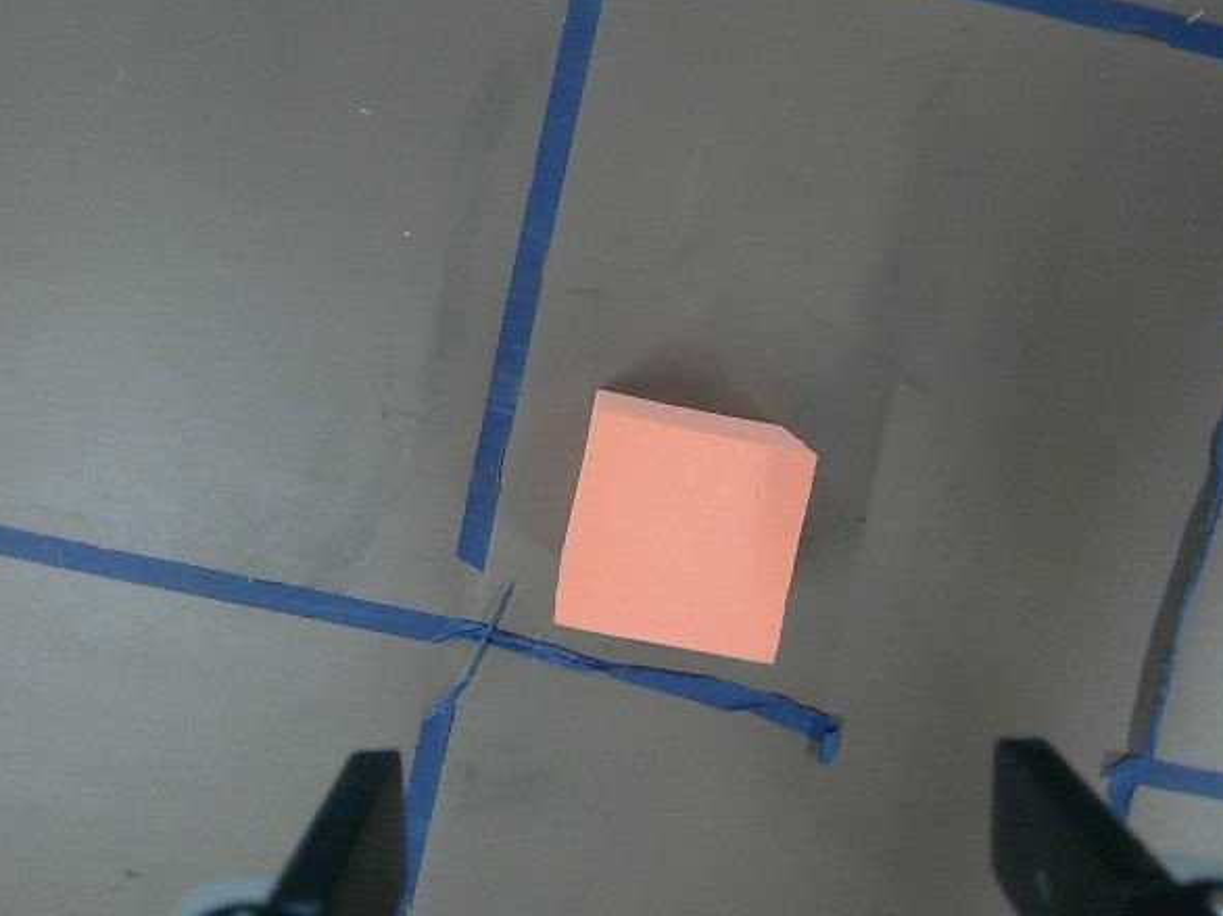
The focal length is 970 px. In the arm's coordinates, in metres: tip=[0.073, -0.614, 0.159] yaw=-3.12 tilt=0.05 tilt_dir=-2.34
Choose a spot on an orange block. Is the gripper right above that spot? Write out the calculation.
Orange block: at (687, 514)
Going straight down, the gripper lands at: (655, 606)
Gap right in the picture ≈ 0.010 m
Gap up in the picture ≈ 0.025 m
Picture right, in the arm's axes = (cos(yaw), sin(yaw)) = (cos(-3.12), sin(-3.12)) = (-1.000, -0.022)
Picture up, in the arm's axes = (-sin(yaw), cos(yaw)) = (0.022, -1.000)
Move = gap right × picture right + gap up × picture up = 0.010 × (-1.000, -0.022) + 0.025 × (0.022, -1.000) = (-0.009, -0.025) m
Goal = tip + move = (0.073, -0.614) + (-0.009, -0.025) = (0.064, -0.639) m
Length of the move = √((-0.009)² + (-0.025)²) = 0.027 m
Lined up (within 0.02 m)? 0.027 ≥ 0.02, so no
